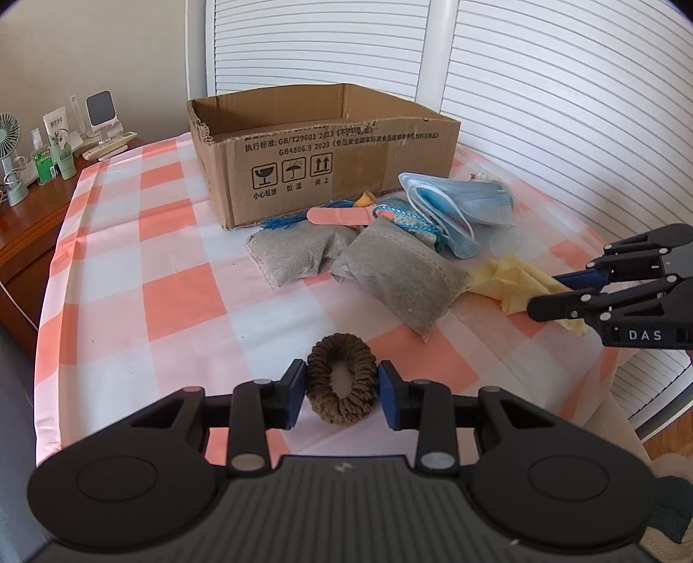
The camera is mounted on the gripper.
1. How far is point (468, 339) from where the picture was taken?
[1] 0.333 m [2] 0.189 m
2
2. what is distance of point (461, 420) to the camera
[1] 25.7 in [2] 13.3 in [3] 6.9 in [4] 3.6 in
4
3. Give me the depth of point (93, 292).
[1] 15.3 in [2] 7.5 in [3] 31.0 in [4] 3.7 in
2
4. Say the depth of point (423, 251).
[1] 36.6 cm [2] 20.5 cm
2
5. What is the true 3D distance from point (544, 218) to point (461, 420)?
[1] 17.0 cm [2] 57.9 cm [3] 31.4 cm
3
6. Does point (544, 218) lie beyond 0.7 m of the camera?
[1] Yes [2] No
2
